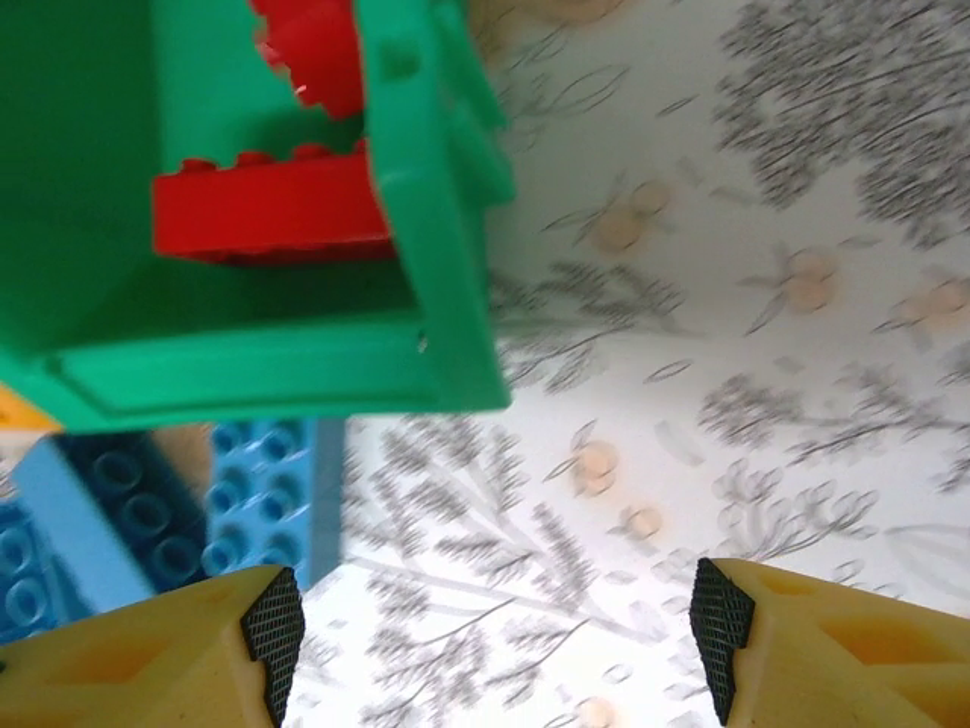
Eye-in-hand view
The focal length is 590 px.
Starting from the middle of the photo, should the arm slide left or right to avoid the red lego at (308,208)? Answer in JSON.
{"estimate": "right"}
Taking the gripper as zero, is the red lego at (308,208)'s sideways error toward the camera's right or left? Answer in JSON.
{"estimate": "left"}
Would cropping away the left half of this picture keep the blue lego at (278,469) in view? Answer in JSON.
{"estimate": "no"}
